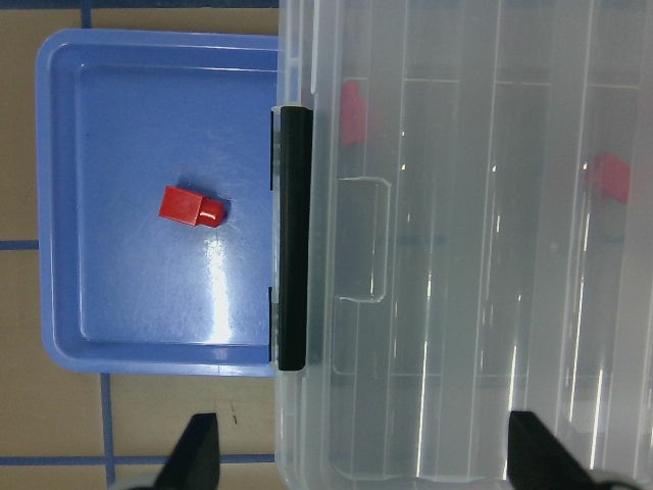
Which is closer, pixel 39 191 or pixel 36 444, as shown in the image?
pixel 39 191

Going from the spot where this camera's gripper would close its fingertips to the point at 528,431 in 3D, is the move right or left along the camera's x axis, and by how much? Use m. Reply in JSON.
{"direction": "right", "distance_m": 0.043}

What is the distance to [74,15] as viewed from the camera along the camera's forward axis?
0.470 metres

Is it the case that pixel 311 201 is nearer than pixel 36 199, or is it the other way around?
pixel 311 201

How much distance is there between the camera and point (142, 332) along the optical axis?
49.9 cm

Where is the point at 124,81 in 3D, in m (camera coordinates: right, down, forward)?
(-0.207, -0.164, 0.474)

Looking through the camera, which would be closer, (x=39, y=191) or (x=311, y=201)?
(x=311, y=201)

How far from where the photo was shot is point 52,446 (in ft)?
1.681

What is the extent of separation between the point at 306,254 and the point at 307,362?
0.077 meters

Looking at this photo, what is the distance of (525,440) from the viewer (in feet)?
0.432

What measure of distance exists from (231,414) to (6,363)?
0.245 m

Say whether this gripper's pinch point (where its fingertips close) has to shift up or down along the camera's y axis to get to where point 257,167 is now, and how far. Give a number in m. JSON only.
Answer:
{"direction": "up", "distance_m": 0.137}

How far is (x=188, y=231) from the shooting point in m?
0.490

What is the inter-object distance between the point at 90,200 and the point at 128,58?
0.483 ft

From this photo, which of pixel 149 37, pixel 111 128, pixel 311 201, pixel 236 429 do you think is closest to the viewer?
pixel 311 201

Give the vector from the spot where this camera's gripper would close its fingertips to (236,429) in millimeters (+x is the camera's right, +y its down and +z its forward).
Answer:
(-115, 142, 352)

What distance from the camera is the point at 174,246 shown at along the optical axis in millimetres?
492

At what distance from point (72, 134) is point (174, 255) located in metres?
0.158

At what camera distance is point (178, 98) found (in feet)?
1.566

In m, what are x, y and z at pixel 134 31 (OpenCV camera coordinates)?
(-0.187, -0.203, 0.447)

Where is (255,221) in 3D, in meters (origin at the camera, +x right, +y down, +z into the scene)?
(-0.078, -0.024, 0.491)

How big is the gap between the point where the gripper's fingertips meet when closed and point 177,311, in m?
0.380

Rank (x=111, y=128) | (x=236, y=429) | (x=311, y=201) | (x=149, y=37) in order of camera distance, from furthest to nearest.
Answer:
(x=236, y=429) → (x=111, y=128) → (x=149, y=37) → (x=311, y=201)

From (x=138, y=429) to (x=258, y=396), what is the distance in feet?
0.447

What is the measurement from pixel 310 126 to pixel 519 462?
240mm

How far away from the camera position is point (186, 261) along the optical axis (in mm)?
493

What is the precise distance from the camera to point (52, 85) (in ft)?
1.495
